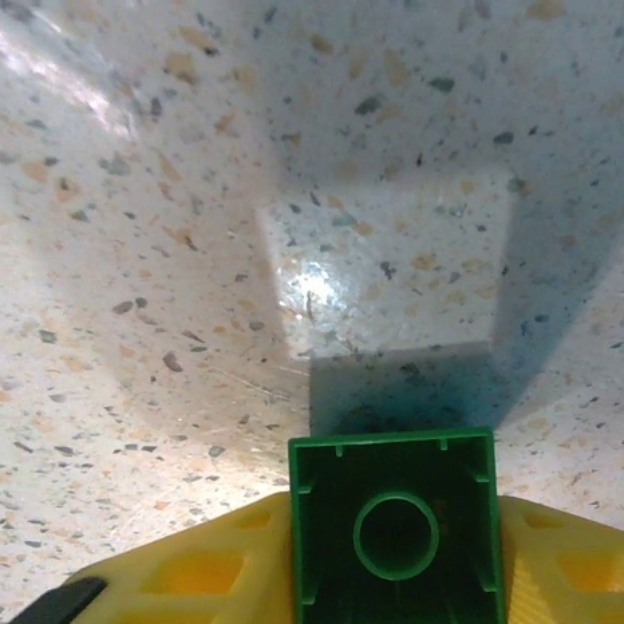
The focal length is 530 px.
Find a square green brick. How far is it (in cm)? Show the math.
Location: (398, 538)
Edge pixels: (293, 541), (498, 534)
Span in the image = sqrt((498 - 293)**2 + (541 - 534)**2) = 205 px
Physical span ~ 3.1 cm
Depth = focal length * physical span / span in the image = 530 * 3.1 / 205 = 8.0 cm
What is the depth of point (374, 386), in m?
0.087
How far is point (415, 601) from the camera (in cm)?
8.1
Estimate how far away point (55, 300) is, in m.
0.069
